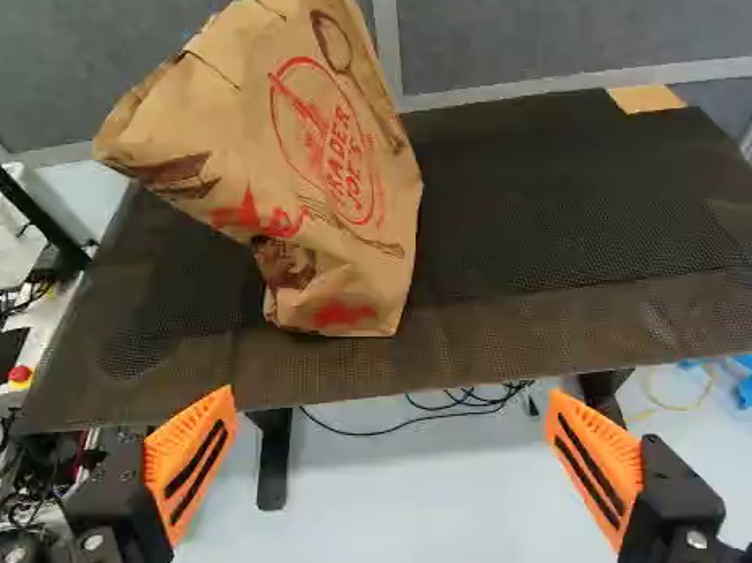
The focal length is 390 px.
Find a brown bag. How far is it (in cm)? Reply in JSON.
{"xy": [267, 131], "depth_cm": 35.2}
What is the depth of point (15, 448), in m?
0.675
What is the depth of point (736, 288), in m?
0.484
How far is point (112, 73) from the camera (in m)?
0.735
